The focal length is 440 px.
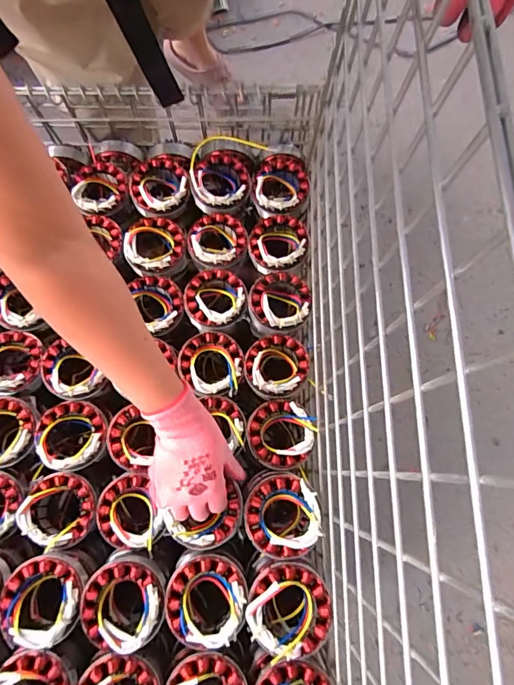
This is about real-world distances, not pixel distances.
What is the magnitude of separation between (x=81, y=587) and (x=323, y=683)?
0.271 m

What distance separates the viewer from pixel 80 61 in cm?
60.9

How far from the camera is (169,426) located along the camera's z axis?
1.420 feet

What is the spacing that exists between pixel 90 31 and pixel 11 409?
0.518 meters

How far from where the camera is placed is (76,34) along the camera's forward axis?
0.584 m

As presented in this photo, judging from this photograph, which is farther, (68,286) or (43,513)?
(43,513)

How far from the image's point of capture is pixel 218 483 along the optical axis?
0.446 meters

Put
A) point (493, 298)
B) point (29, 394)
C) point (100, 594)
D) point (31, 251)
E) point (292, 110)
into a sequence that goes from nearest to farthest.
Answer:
point (31, 251) → point (100, 594) → point (29, 394) → point (292, 110) → point (493, 298)

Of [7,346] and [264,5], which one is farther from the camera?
[264,5]

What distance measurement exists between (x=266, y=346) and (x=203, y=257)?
0.500 feet

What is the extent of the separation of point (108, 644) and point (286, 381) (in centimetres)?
34.1

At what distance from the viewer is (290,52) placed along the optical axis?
4.080 feet

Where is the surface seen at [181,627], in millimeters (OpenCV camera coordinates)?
(-78, 293, 447)

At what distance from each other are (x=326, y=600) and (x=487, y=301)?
0.867m

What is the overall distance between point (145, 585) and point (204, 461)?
0.157 metres

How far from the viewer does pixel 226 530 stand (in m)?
0.486

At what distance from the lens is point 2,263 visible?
32.7 cm

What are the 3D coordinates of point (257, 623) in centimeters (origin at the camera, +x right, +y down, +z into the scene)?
(0.1, 28.5, 44.2)

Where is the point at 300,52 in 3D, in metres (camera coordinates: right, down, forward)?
(0.123, -0.824, 1.237)

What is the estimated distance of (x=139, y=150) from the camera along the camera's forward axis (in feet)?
2.284

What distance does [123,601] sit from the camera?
1.689 feet

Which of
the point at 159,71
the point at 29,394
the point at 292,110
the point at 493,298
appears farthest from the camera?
the point at 493,298

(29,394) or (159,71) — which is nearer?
(159,71)
